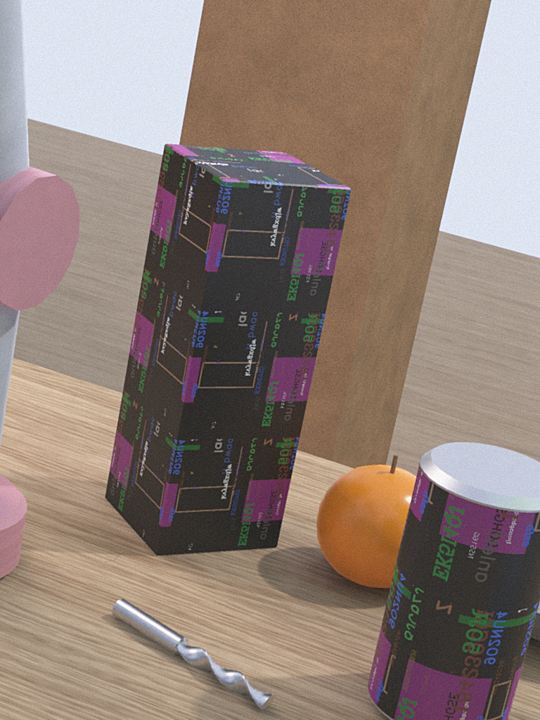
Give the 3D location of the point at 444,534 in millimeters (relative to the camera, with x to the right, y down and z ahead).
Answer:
(74, 75, 690)

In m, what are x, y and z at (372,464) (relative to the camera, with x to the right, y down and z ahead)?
(0.164, 0.167, 2.590)

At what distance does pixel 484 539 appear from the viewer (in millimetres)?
683

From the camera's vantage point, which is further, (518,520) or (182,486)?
(182,486)

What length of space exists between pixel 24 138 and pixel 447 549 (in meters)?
0.259

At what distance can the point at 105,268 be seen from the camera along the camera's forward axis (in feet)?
14.155

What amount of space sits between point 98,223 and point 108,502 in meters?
3.895

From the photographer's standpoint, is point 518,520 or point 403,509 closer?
point 518,520

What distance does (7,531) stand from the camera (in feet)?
2.530

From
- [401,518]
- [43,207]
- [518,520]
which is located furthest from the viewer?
[401,518]

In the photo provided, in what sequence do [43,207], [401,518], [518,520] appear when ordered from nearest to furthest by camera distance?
[518,520]
[43,207]
[401,518]

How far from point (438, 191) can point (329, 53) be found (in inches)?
14.43

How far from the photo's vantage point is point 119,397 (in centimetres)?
104.9

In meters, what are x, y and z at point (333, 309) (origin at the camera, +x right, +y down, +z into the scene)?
(0.090, -0.072, 2.283)

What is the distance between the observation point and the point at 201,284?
0.798 m

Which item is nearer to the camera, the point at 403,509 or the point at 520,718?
the point at 520,718

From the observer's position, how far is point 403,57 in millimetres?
2161

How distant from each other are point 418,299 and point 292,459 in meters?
1.722

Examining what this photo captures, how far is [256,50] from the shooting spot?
2235 millimetres

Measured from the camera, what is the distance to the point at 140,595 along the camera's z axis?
2.616 ft

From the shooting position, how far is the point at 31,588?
78.3cm

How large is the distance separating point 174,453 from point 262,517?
0.072 meters

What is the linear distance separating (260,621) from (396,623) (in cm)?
10.0
